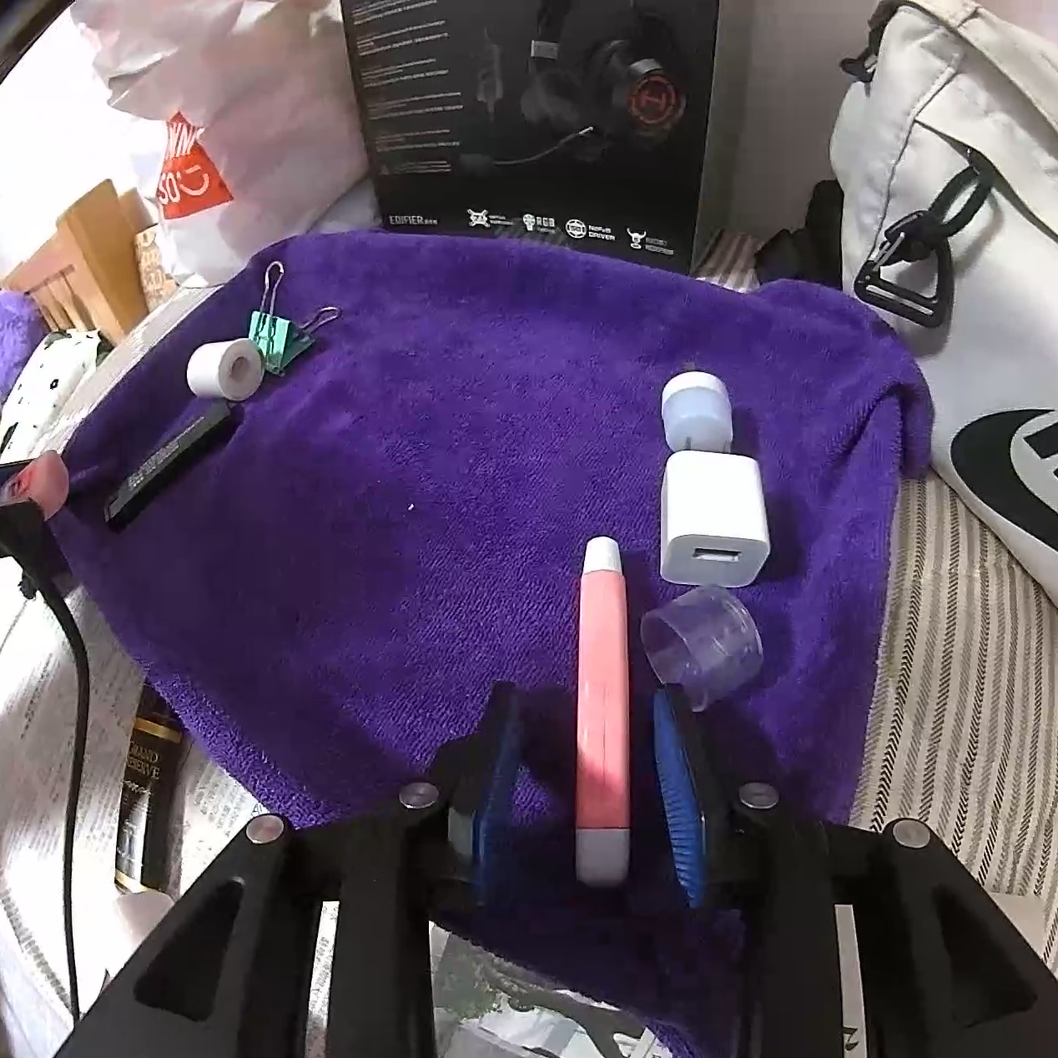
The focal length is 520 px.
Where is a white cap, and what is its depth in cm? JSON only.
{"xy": [694, 410], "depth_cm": 15.2}
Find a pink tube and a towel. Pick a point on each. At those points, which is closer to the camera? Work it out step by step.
Pink tube: at (602, 701), depth: about 11.4 cm
Towel: at (453, 500), depth: about 16.1 cm
Comparison: 11.4 < 16.1
Answer: pink tube
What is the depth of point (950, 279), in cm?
11.0
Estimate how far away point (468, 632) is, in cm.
13.9
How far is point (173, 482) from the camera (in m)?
0.171
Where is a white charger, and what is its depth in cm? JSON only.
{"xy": [710, 518], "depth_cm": 12.5}
